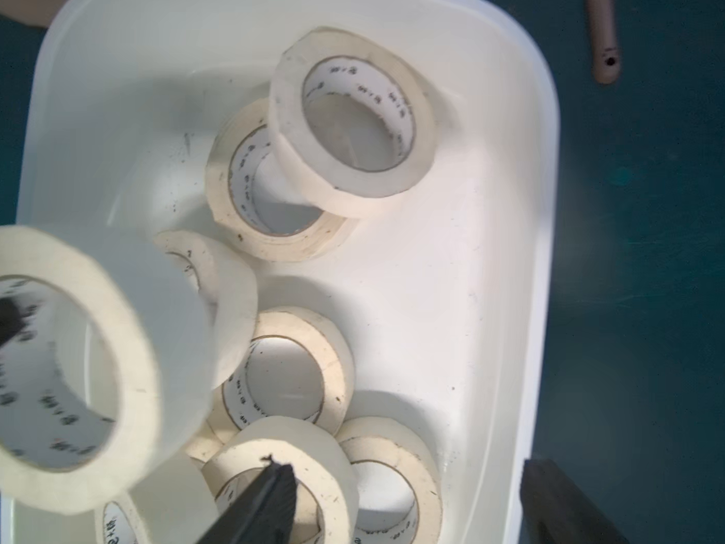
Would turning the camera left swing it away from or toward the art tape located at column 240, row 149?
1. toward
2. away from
1. toward
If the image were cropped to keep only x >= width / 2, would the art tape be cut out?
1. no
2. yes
2. yes
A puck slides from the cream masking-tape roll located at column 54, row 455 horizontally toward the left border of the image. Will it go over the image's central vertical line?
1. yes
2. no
2. no
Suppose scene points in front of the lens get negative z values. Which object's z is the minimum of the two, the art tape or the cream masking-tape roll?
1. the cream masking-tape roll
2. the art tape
2. the art tape
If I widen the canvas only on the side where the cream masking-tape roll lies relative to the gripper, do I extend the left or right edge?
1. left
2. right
1. left
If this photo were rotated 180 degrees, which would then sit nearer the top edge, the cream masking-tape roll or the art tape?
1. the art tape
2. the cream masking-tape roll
2. the cream masking-tape roll
